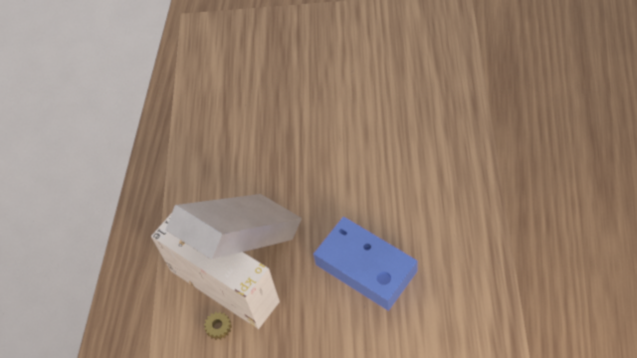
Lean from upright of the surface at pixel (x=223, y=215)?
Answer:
39 deg.
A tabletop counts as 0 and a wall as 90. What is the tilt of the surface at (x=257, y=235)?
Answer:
90 deg.
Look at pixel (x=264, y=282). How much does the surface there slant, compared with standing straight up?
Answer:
1 deg.
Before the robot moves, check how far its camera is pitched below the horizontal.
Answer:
58 deg.
